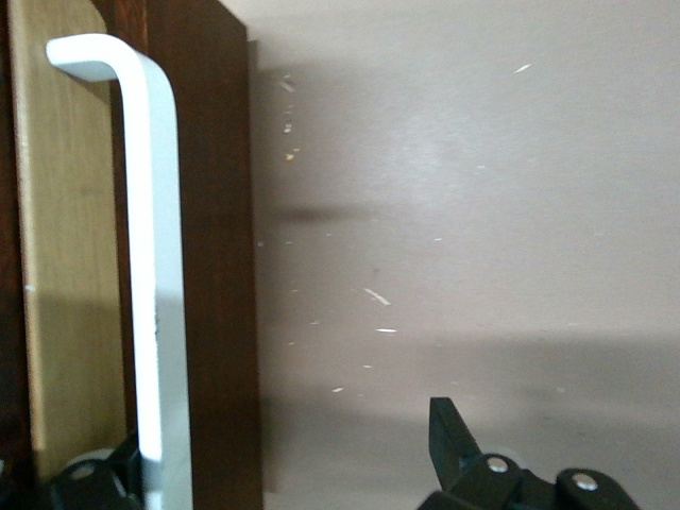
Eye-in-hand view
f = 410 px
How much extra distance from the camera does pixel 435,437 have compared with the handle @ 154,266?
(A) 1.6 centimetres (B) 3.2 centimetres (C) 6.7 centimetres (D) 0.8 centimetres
(B)
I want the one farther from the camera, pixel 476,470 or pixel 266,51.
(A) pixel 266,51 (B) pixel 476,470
(A)
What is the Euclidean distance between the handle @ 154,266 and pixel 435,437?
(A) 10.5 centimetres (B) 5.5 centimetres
(A)
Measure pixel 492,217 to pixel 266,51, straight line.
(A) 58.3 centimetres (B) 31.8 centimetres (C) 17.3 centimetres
(C)
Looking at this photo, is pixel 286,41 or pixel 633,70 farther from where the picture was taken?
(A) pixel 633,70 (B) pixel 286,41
(B)
